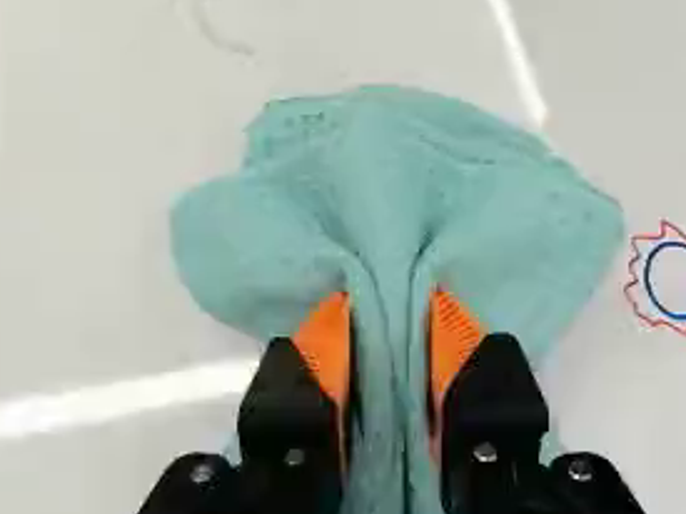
| closer to camera (the surface at (76,397) vs the surface at (190,130)) | the surface at (76,397) |
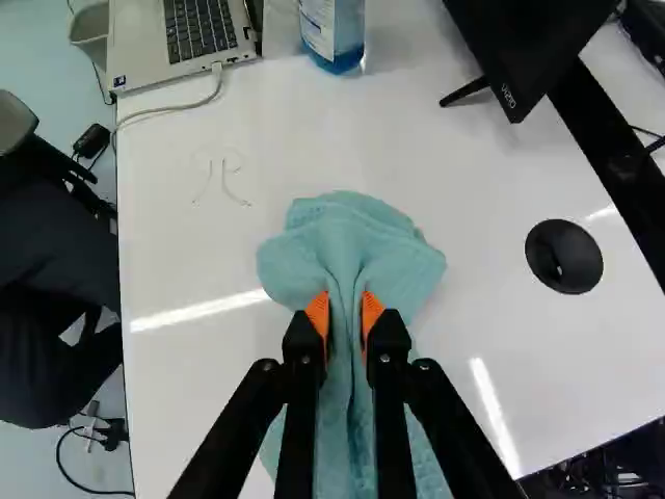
| closer to camera (the smaller black monitor seen at (525,43) vs the open laptop seen at (188,35)) | the smaller black monitor |
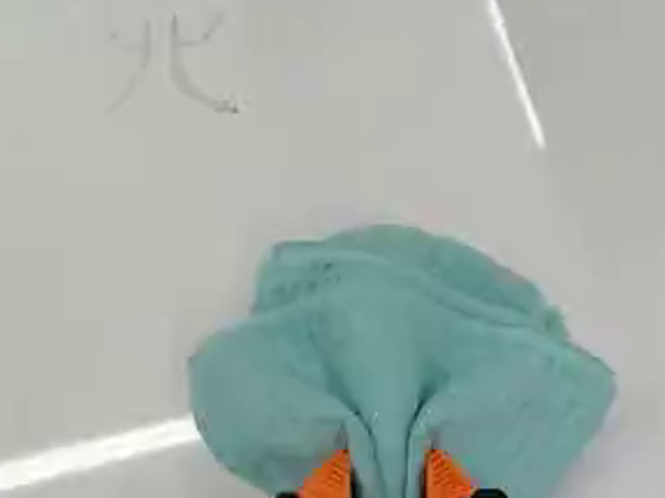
| closer to camera (the surface at (66,348) vs the green towel seen at (392,325)) | the green towel seen at (392,325) |
